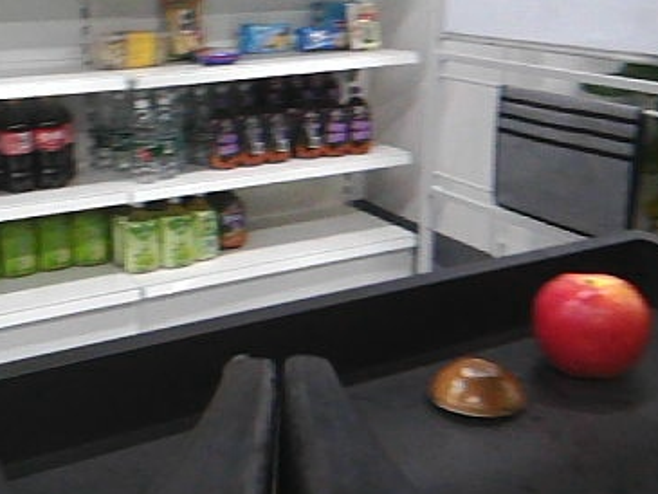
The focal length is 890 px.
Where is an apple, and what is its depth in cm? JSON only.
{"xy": [592, 318], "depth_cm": 74.7}
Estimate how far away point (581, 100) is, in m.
1.895
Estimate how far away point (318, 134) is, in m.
2.635
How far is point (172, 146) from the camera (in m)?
2.472
